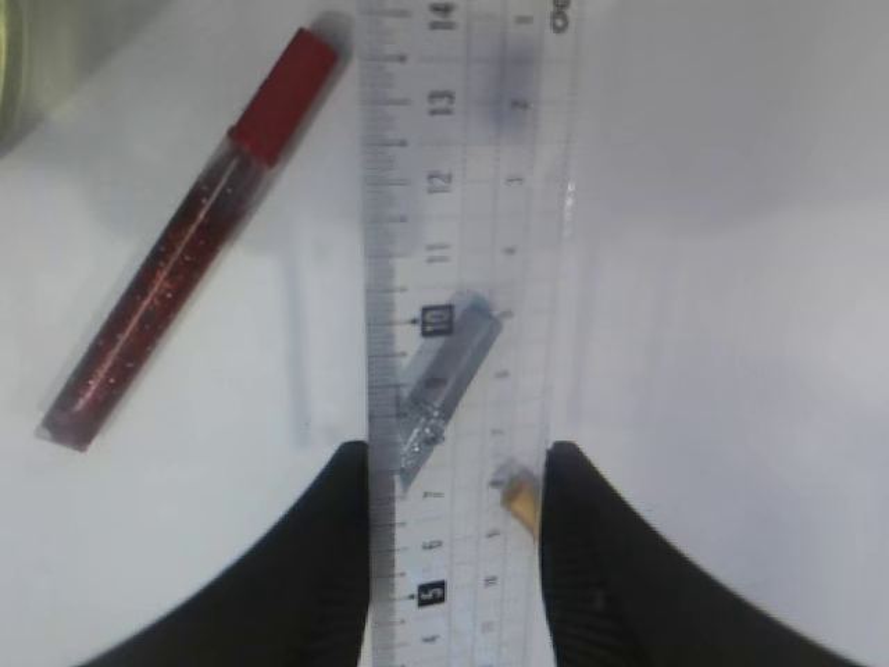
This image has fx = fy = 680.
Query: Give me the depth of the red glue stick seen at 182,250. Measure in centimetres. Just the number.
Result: 17.5
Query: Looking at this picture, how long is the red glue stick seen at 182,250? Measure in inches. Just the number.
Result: 5.0
